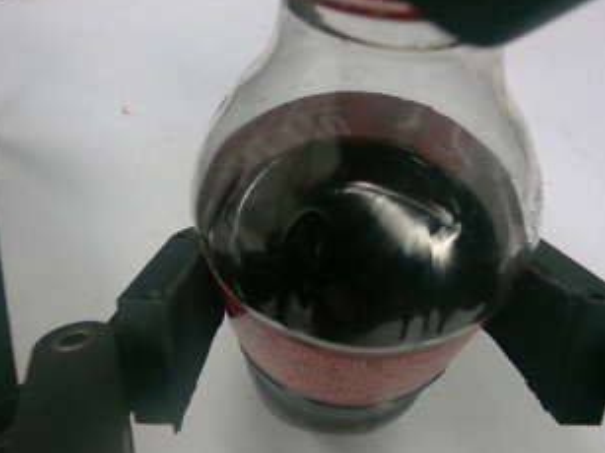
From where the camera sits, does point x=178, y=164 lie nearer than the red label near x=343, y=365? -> Nope
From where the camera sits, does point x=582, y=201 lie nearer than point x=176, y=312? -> Nope
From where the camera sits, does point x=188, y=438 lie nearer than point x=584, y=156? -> Yep
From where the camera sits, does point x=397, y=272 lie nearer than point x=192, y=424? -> Yep
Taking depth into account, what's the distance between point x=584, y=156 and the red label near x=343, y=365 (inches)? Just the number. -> 9.5
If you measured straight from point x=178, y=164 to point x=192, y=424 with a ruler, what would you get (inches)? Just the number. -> 5.6
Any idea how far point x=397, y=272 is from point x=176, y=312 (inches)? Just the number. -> 1.4
